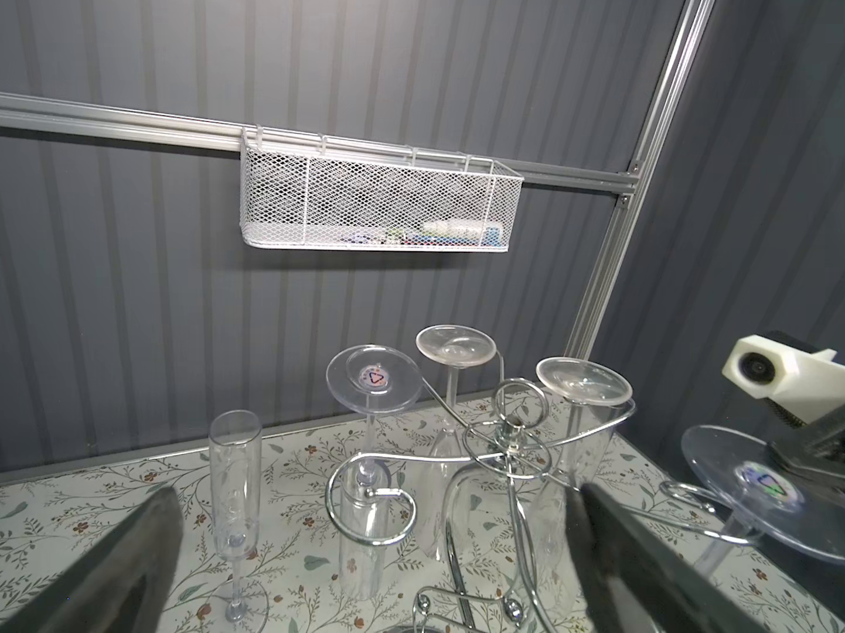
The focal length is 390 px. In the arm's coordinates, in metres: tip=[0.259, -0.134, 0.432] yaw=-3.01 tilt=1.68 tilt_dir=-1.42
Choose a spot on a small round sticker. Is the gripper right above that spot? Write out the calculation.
Small round sticker: at (771, 485)
Where the gripper would land: below the image
Offset right in the image ≈ 0.199 m
Offset up in the image ≈ 0.073 m
Image right, in the arm's axes = (cos(yaw), sin(yaw)) = (cos(-3.01), sin(-3.01)) = (-0.991, -0.131)
Image up, in the arm's axes = (-sin(yaw), cos(yaw)) = (0.131, -0.991)
Move = offset right × image right + offset up × image up = 0.199 × (-0.991, -0.131) + 0.073 × (0.131, -0.991) = (-0.188, -0.098) m
Goal = tip + move = (0.259, -0.134) + (-0.188, -0.098) = (0.071, -0.232) m
Length of the move = √((-0.188)² + (-0.098)²) = 0.212 m
Lined up (within 0.02 m)? 0.212 ≥ 0.02, so no
